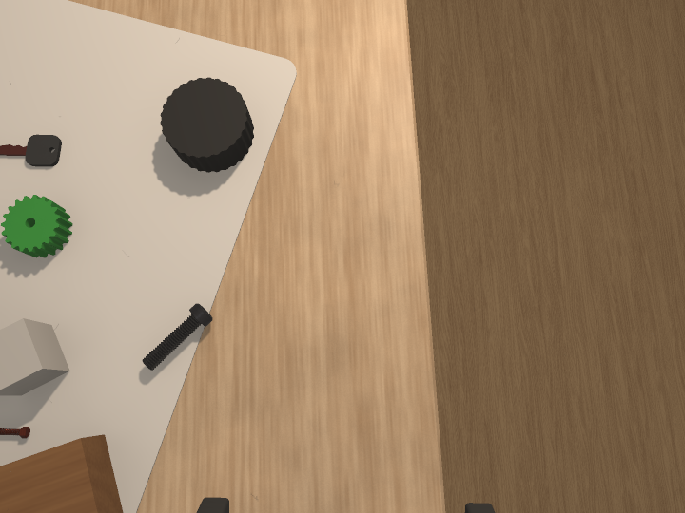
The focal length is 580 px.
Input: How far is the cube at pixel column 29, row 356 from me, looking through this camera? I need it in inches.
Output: approximately 13.7 in
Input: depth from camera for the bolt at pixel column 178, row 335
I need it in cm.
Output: approximately 37.2 cm
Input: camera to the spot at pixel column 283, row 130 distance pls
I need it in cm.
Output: approximately 41.7 cm
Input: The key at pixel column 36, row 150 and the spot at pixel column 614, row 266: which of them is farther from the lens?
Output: the spot at pixel column 614, row 266
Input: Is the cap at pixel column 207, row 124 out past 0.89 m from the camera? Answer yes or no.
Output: no
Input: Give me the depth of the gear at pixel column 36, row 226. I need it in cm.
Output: approximately 38.4 cm
